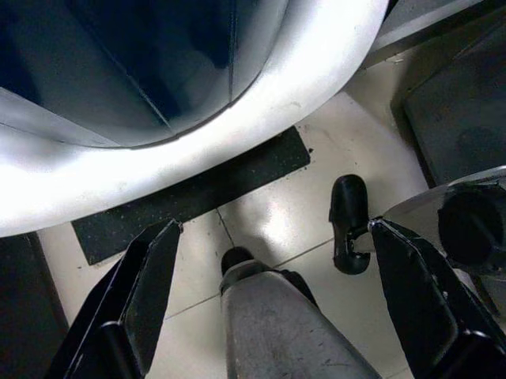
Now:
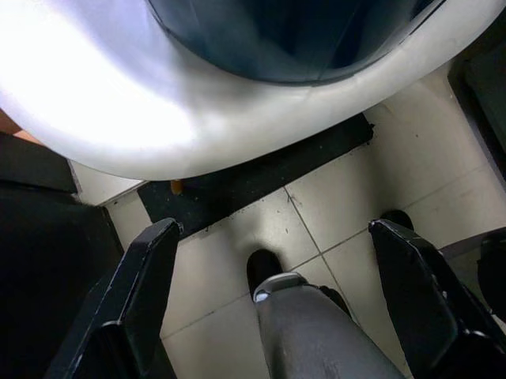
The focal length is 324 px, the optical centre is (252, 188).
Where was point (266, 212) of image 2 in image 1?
[196, 234]
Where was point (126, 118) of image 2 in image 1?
out of view
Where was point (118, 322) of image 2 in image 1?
on the gripper
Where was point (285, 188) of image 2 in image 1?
[217, 210]
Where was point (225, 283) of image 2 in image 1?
hidden
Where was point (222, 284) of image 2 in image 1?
hidden
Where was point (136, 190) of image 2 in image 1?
hidden
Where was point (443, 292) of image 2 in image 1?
on the gripper
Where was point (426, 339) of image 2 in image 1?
on the gripper
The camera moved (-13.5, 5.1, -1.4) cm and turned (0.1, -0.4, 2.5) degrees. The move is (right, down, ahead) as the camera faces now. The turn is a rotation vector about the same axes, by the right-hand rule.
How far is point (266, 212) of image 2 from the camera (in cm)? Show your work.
In image 1: (196, 234)
Lens distortion: small
Corrected for the turn = (196, 234) rotated by (-0.1, 0.4, -2.5) degrees = (200, 237)
Disparity in x = 200 - 266 = -66 px
Pixels from centre = 200 - 252 = -52 px
Depth = (focal length * move right - pixels from centre * move ahead) / disparity = (324 * (-13.5) - (-52) * (-1.4)) / (-66) = (-4374 - 72.8) / (-66) = -4446.8 / (-66) = 67.4 cm
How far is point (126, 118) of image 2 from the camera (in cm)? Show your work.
In image 1: out of view, so can't triangulate
Depth by eye ~ 25.9 cm
